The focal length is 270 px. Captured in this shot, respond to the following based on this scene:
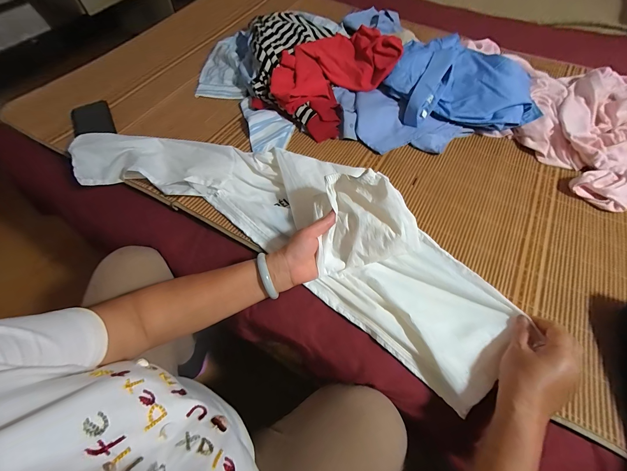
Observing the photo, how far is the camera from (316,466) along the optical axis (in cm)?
33.9

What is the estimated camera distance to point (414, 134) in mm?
635

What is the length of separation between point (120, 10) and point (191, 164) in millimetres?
1496

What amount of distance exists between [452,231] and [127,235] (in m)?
0.718

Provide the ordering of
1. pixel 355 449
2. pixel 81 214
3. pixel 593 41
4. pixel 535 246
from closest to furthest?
pixel 355 449 → pixel 535 246 → pixel 81 214 → pixel 593 41

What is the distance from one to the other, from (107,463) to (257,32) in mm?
840

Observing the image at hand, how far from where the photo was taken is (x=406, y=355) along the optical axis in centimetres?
39.2

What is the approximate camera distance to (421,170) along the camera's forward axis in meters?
0.597

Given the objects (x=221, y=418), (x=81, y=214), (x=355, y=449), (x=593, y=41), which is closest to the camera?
(x=221, y=418)

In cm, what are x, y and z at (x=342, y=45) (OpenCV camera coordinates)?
(7.7, -49.8, 69.9)

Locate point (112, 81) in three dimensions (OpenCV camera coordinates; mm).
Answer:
(-519, -396, 686)

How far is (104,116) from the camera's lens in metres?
0.658

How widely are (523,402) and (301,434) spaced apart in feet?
0.913

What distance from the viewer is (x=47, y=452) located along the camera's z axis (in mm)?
179

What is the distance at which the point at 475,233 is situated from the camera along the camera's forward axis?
20.32 inches

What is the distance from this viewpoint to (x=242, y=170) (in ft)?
1.819

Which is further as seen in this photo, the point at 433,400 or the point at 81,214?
the point at 81,214

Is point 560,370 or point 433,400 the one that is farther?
point 433,400

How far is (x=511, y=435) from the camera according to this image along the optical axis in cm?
29.3

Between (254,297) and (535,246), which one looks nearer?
(254,297)

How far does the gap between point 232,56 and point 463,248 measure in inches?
29.36

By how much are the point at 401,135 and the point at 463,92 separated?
194 millimetres

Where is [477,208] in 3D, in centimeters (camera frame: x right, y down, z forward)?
(33.9, -5.7, 55.2)
